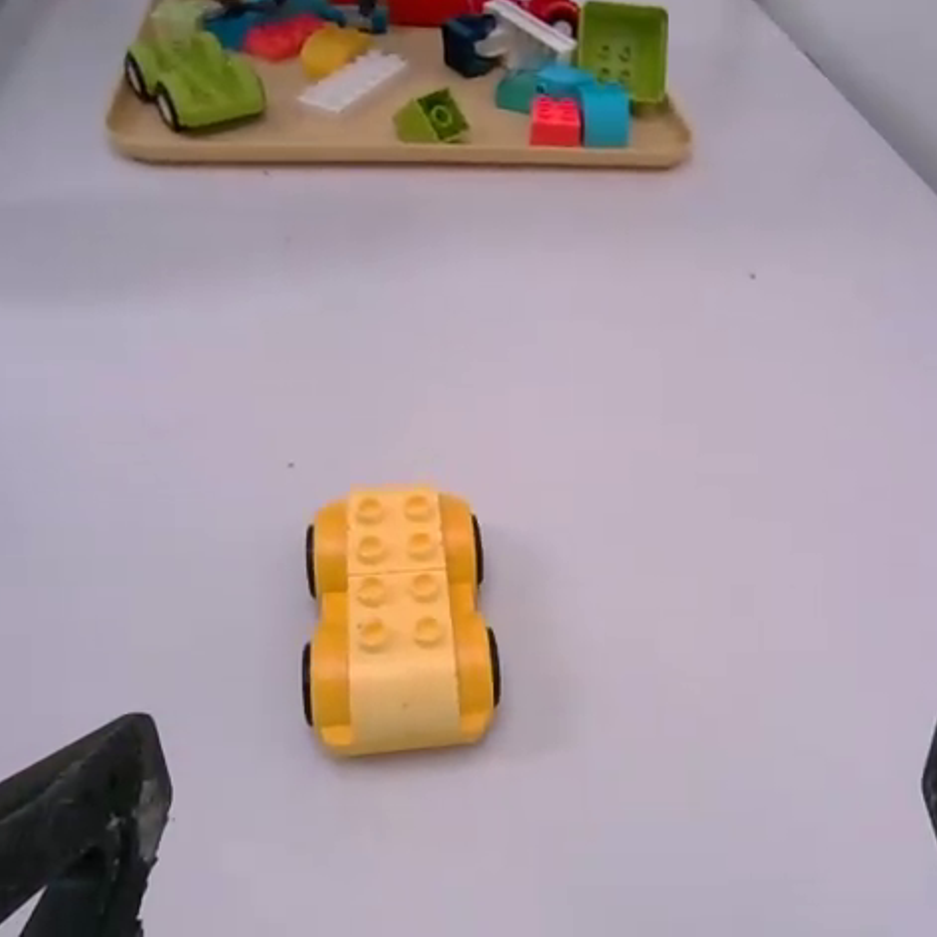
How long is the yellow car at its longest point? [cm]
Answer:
~8.7 centimetres.
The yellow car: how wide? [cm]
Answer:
~5.5 centimetres.
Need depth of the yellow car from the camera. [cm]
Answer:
~23.8 centimetres.
